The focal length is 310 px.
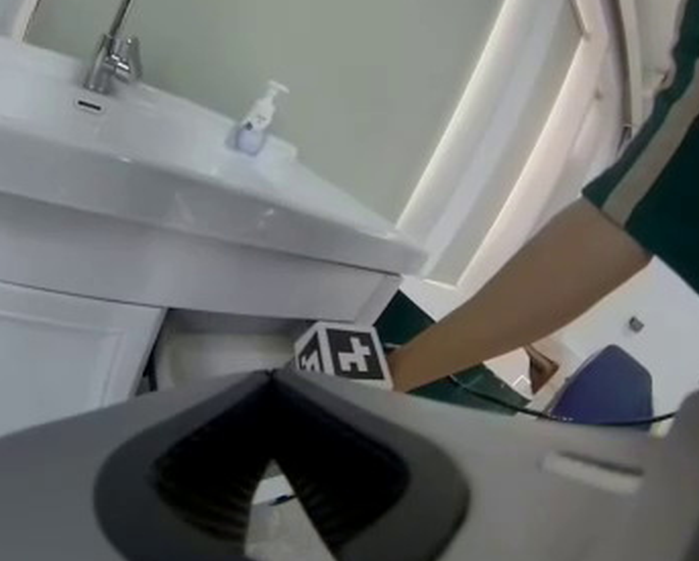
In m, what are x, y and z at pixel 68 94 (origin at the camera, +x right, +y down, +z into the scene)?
(-0.460, -0.307, 0.313)

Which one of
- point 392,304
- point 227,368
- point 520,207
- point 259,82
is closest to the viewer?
point 227,368

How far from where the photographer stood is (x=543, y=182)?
2.04 m

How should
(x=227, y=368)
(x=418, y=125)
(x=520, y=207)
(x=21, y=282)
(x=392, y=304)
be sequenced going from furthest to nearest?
(x=520, y=207), (x=418, y=125), (x=392, y=304), (x=227, y=368), (x=21, y=282)

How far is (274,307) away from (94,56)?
0.55m

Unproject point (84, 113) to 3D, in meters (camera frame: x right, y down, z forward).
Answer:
(-0.422, -0.268, 0.330)

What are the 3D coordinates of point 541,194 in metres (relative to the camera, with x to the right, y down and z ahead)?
(1.370, -0.543, 2.067)

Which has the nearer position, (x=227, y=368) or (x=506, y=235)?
(x=227, y=368)

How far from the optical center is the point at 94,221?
7.09 inches

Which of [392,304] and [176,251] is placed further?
[392,304]

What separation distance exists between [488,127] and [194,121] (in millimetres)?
1264

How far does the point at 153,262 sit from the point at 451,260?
200.4cm

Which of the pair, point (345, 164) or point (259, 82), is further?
point (345, 164)

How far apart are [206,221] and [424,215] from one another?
135.2cm

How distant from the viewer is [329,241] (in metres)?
0.34

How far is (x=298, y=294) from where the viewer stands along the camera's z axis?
37.7cm

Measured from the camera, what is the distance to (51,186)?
0.13 meters

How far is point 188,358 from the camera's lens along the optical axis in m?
0.37

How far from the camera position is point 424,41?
1.00 metres

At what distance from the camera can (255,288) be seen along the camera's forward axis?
0.33 metres

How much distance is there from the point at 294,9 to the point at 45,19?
2.157ft

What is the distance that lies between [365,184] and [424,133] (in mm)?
376

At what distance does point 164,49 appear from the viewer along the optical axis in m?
0.52
